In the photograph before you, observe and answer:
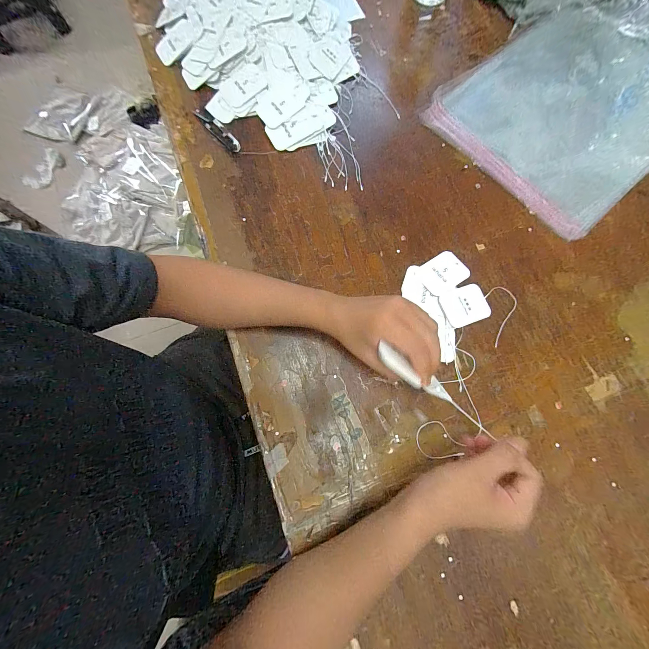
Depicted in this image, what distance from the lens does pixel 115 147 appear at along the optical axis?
117.0cm

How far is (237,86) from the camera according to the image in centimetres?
45.9

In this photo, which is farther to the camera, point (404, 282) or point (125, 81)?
point (125, 81)

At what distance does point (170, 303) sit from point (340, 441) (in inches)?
10.21

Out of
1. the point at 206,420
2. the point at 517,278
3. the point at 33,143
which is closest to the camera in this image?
the point at 517,278

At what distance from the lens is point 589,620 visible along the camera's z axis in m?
0.313

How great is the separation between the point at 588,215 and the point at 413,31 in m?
0.443

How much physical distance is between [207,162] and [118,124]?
1.170 metres

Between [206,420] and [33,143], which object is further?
[33,143]

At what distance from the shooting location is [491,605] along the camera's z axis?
313 mm

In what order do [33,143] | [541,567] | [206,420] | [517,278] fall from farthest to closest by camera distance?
[33,143]
[206,420]
[517,278]
[541,567]

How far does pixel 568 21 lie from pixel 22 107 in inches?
77.64

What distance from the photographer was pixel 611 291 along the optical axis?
1.322 feet

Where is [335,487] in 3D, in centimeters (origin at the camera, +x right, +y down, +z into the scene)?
(1.3, 19.2, 33.9)

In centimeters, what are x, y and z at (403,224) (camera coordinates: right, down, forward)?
(11.6, -14.8, 42.8)

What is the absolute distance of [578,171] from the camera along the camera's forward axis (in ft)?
1.839

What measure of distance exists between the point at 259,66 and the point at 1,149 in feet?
5.237

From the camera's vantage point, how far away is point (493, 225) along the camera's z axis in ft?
1.408

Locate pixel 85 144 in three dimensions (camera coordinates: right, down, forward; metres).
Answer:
(-0.985, -0.742, 1.195)

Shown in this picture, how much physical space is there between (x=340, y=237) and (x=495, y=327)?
248mm

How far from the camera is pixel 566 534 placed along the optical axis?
0.332 metres

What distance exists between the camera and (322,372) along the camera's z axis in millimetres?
370

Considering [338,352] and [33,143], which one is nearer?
[338,352]
